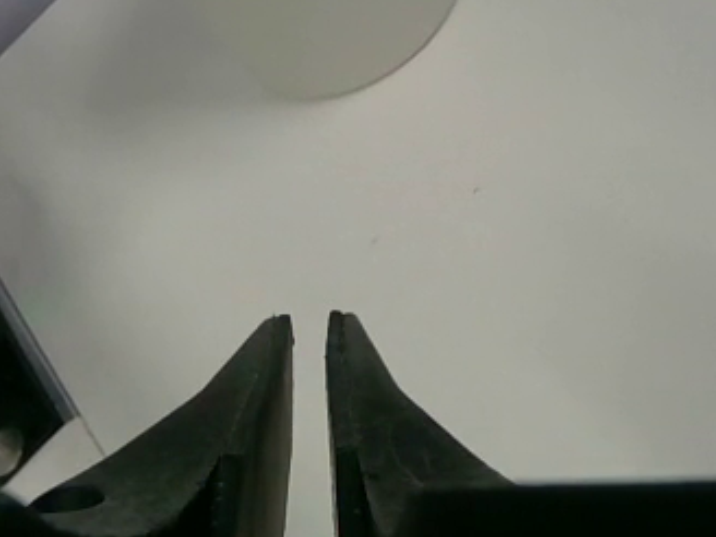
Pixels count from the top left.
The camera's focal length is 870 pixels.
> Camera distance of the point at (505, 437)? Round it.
About 0.39 m
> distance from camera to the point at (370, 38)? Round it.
About 0.48 m
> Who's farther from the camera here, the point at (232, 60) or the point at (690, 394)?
The point at (232, 60)
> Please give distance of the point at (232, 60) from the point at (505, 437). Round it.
About 0.33 m
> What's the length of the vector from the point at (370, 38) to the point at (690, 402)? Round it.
About 0.26 m
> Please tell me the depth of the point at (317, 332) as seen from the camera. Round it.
About 0.46 m
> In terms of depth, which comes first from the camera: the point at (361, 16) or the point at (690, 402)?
The point at (690, 402)
